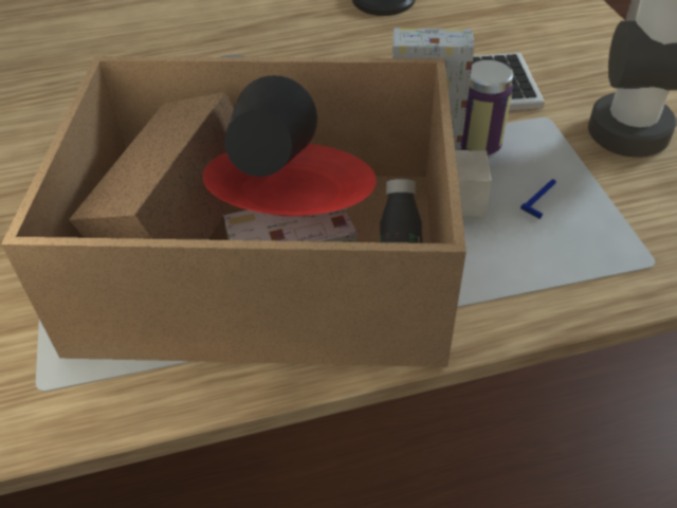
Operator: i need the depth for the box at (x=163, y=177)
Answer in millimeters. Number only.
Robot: 705
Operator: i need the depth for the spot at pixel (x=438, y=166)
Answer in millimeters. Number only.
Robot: 770
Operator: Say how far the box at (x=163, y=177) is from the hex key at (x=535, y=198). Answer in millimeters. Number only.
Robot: 455
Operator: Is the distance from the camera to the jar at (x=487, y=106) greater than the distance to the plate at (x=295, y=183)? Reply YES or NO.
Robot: YES
